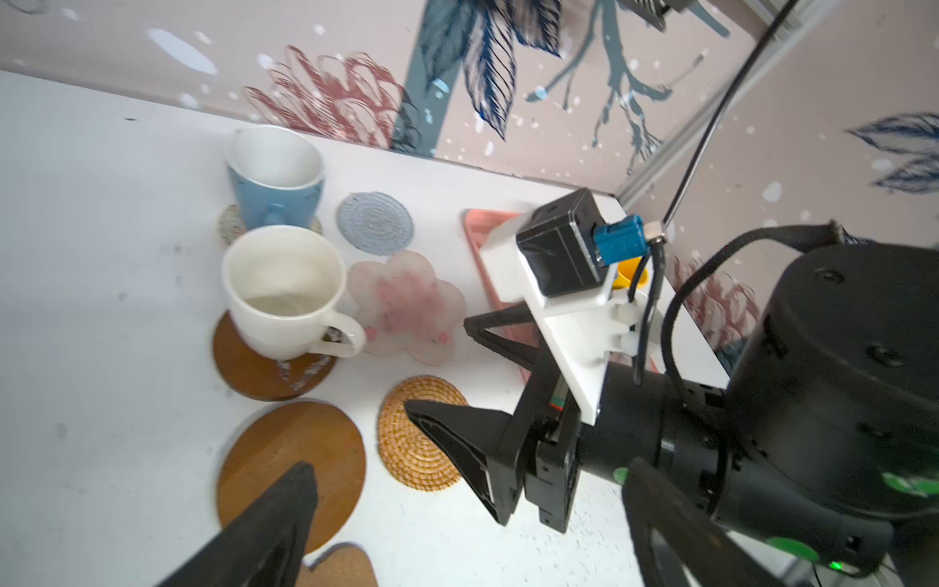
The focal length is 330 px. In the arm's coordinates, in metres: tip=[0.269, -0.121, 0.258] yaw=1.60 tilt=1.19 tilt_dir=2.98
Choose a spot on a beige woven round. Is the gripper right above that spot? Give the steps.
Beige woven round: pixel (415, 461)
Where the gripper would land: (336, 539)
Error right in the image ≈ 0.061 m
Error up in the image ≈ 0.058 m
Image right, in the arm's axes = (cos(yaw), sin(yaw)) = (cos(1.60), sin(1.60)) = (-0.029, 1.000)
Image up, in the arm's axes = (-sin(yaw), cos(yaw)) = (-1.000, -0.029)
Move = error right × image right + error up × image up = 0.061 × (-0.029, 1.000) + 0.058 × (-1.000, -0.029) = (-0.060, 0.059) m
New position = tip + move = (0.269, -0.121) + (-0.060, 0.059) = (0.209, -0.062) m
Distance to move = √((-0.060)² + 0.059²) = 0.084 m
Lined up (within 0.02 m)? 0.084 ≥ 0.02, so no
